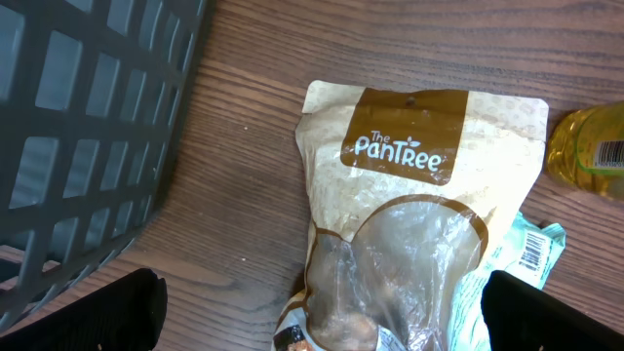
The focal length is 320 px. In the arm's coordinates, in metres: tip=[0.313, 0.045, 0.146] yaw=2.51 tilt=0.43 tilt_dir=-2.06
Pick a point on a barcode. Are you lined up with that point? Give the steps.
Barcode: at (605, 151)
Where the gripper would land: (322, 223)
Offset right in the image ~ 0.166 m
Offset up in the image ~ 0.047 m
Image right, in the arm's axes = (cos(yaw), sin(yaw)) = (cos(2.51), sin(2.51)) = (-0.807, 0.590)
Image up, in the arm's axes = (-sin(yaw), cos(yaw)) = (-0.590, -0.807)
Move = offset right * image right + offset up * image up = 0.166 * (-0.807, 0.590) + 0.047 * (-0.590, -0.807) = (-0.162, 0.060) m
Target = tip + move = (0.313, 0.045) + (-0.162, 0.060) = (0.151, 0.105) m
Distance to move = sqrt((-0.162)**2 + 0.060**2) = 0.173 m
Lined up (within 0.02 m)? 0.173 >= 0.02, so no
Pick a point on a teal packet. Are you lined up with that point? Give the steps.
Teal packet: at (525, 256)
Where the gripper would land: (322, 223)
Offset right in the image ~ 0.138 m
Offset up in the image ~ -0.024 m
Image right, in the arm's axes = (cos(yaw), sin(yaw)) = (cos(2.51), sin(2.51)) = (-0.807, 0.590)
Image up, in the arm's axes = (-sin(yaw), cos(yaw)) = (-0.590, -0.807)
Move = offset right * image right + offset up * image up = 0.138 * (-0.807, 0.590) + (-0.024) * (-0.590, -0.807) = (-0.097, 0.101) m
Target = tip + move = (0.313, 0.045) + (-0.097, 0.101) = (0.216, 0.146) m
Distance to move = sqrt((-0.097)**2 + 0.101**2) = 0.140 m
Lined up (within 0.02 m)? 0.140 >= 0.02, so no
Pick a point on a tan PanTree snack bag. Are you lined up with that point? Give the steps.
Tan PanTree snack bag: at (423, 157)
Where the gripper would land: (322, 223)
Offset right in the image ~ 0.062 m
Offset up in the image ~ 0.043 m
Image right, in the arm's axes = (cos(yaw), sin(yaw)) = (cos(2.51), sin(2.51)) = (-0.807, 0.590)
Image up, in the arm's axes = (-sin(yaw), cos(yaw)) = (-0.590, -0.807)
Move = offset right * image right + offset up * image up = 0.062 * (-0.807, 0.590) + 0.043 * (-0.590, -0.807) = (-0.075, 0.002) m
Target = tip + move = (0.313, 0.045) + (-0.075, 0.002) = (0.238, 0.047) m
Distance to move = sqrt((-0.075)**2 + 0.002**2) = 0.075 m
Lined up (within 0.02 m)? 0.075 >= 0.02, so no
